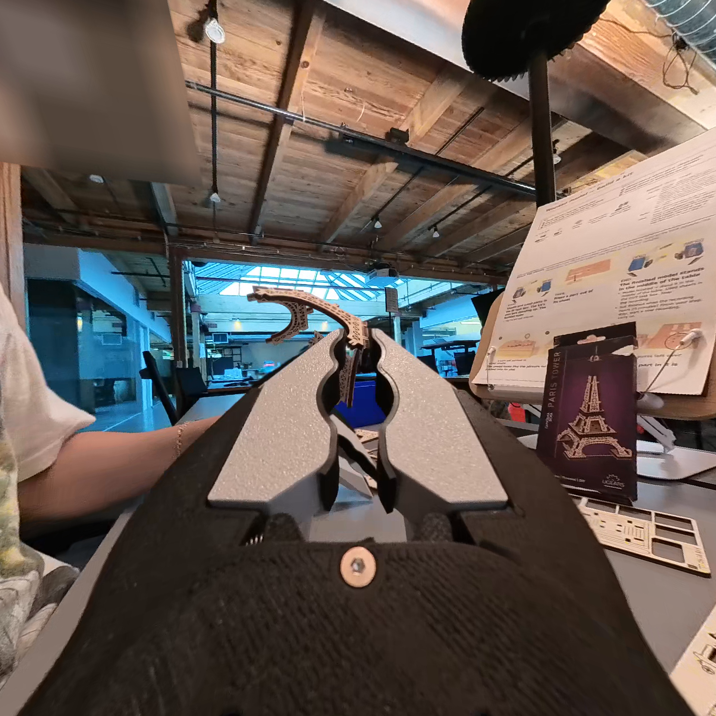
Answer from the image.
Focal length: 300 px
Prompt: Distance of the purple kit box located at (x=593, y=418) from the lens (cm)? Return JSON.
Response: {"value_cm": 33.8}

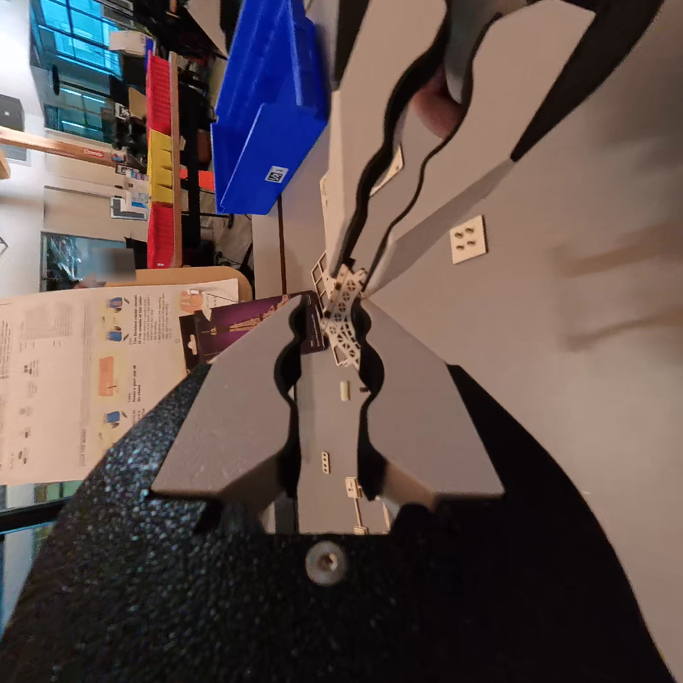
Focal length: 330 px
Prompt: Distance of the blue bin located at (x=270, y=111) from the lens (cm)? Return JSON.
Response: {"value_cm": 43.6}

